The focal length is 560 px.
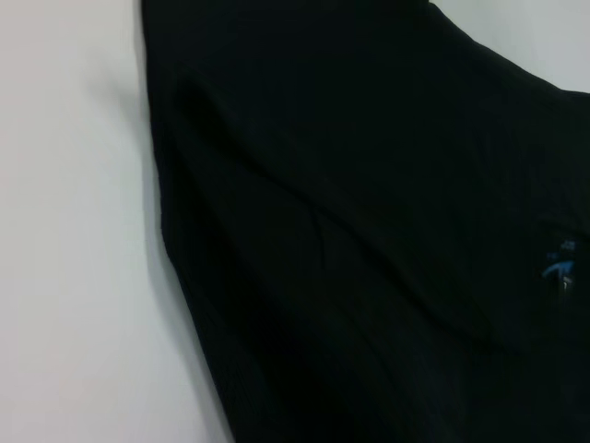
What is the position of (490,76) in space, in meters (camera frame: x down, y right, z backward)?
(-0.123, 0.167, -0.470)

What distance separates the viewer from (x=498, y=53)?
507 millimetres

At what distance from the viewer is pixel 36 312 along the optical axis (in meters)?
0.17

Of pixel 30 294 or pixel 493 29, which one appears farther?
pixel 493 29

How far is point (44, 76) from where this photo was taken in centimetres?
21.6

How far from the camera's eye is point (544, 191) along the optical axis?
43.3cm

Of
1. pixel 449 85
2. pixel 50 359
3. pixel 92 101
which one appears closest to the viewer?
pixel 50 359

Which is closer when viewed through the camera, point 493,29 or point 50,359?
point 50,359

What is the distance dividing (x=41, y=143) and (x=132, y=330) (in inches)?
2.96

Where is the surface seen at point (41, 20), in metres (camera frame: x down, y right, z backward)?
(-0.081, -0.098, -0.226)

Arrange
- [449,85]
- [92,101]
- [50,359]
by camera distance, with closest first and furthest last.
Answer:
[50,359], [92,101], [449,85]

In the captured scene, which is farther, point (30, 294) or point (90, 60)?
point (90, 60)

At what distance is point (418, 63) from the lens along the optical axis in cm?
41.9

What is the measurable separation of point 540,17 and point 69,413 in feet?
2.21

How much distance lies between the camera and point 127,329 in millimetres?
189

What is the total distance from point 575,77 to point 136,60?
54.6cm

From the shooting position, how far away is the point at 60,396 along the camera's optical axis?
0.550 ft

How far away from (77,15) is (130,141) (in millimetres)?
61

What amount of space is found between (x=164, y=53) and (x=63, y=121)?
71 millimetres

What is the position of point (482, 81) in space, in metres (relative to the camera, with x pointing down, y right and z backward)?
(-0.116, 0.157, -0.459)

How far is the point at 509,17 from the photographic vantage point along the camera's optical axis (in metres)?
0.59

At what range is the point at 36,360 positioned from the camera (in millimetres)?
169

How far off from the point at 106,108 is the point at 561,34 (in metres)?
0.63
